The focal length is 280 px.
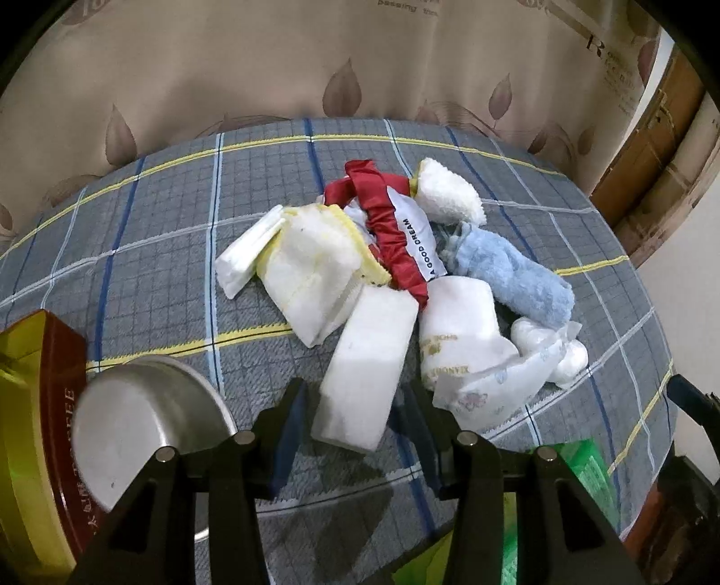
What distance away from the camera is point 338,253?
0.145 m

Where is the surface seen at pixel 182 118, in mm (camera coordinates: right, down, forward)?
(-199, -219, 212)

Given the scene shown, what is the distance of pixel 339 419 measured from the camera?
3.71 inches

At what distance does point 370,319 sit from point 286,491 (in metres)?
0.109

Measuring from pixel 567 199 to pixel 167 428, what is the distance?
58.4cm

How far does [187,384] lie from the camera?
0.139 m

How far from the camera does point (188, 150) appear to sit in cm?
23.4

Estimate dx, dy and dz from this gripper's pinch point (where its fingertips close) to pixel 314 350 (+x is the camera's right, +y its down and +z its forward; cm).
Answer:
(-2.6, -0.9, 4.2)

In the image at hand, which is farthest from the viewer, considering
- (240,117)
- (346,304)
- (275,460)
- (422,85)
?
(422,85)

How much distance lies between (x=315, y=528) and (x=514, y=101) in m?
0.584

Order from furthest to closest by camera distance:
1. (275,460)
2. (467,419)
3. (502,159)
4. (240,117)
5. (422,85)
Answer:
(502,159)
(422,85)
(240,117)
(467,419)
(275,460)

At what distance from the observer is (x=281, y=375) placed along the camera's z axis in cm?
16.0

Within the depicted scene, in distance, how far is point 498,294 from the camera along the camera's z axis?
0.608 ft

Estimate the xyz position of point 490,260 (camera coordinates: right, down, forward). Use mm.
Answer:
(100, -37, 185)

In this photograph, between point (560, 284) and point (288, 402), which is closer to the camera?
point (288, 402)

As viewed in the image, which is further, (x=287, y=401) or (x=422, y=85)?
(x=422, y=85)

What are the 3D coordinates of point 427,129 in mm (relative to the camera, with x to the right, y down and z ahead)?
(100, -251, 315)

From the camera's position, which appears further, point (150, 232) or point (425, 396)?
point (150, 232)

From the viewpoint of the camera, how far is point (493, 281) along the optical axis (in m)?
0.184

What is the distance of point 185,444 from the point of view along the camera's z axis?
10.5 centimetres

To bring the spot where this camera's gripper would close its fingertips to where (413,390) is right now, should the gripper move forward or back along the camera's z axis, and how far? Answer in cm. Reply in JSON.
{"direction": "back", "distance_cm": 2.4}

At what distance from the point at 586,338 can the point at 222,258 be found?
333mm

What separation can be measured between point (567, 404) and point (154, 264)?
1.199 ft

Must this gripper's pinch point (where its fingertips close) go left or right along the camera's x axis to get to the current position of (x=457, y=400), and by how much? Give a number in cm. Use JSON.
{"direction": "right", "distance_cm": 4.5}

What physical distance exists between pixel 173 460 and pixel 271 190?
0.234m

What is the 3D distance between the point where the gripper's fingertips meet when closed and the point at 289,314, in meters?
0.063

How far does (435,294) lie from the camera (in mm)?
179
